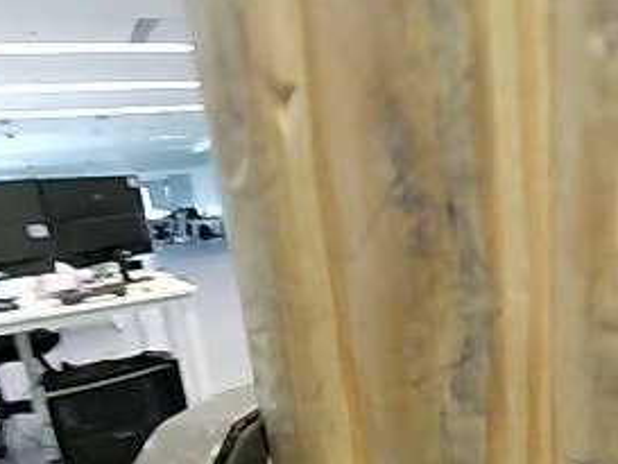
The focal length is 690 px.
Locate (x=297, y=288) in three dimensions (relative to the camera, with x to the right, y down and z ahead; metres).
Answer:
(-0.001, 0.005, 0.068)

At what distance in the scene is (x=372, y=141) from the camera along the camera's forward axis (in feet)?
0.213

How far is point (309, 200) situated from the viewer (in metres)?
0.067

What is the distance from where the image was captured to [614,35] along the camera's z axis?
0.199 ft

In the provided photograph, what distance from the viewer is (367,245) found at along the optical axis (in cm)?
6.6

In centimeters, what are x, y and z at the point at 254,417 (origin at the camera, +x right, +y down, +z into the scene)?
(-0.6, 2.1, 7.7)

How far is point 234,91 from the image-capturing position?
6.7cm

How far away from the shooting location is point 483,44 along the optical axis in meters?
0.063

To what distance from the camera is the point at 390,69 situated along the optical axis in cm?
6.4

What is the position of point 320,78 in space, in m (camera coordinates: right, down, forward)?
(0.001, -0.013, 0.066)

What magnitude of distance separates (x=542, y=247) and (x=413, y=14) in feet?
0.077

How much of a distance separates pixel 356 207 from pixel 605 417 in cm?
3.3

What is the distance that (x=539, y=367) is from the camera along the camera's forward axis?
64 mm

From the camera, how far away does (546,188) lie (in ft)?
0.204

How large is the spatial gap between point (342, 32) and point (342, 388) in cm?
3.3

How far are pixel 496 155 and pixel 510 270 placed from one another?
0.035 ft
